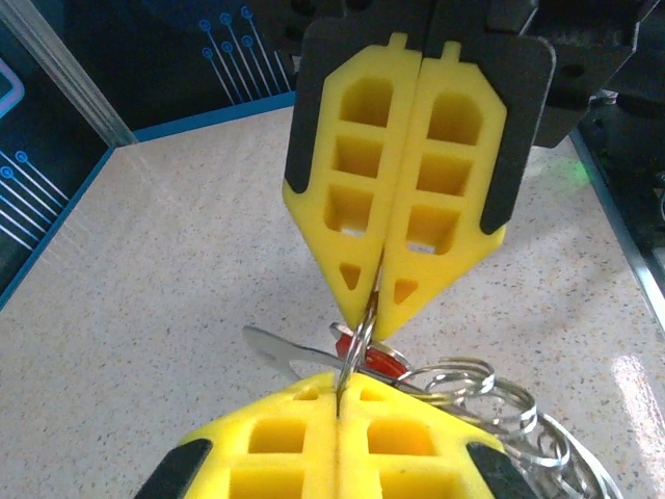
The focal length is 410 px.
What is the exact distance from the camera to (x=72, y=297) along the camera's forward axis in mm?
497

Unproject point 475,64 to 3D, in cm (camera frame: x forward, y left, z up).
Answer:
(8.2, -2.9, 3.8)

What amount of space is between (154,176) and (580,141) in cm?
57.6

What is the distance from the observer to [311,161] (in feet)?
0.302

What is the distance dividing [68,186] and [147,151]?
0.147 m

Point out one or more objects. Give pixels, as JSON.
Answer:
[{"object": "keyring", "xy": [360, 335]}, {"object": "key", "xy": [380, 361]}]

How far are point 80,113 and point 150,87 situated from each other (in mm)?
138

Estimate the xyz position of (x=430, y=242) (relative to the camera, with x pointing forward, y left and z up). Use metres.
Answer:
(0.106, -0.026, 0.002)

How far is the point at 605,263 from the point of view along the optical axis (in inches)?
12.54

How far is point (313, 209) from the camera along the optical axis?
0.306 feet

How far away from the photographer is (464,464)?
5.7 centimetres

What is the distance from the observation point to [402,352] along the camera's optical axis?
323 millimetres

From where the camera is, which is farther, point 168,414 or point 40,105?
point 40,105

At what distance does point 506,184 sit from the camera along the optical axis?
8.6cm

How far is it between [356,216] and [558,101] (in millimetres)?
73

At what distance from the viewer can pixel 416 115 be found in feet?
0.281

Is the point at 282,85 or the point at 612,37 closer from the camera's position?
the point at 612,37

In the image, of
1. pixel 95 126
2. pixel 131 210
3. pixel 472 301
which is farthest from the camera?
pixel 95 126
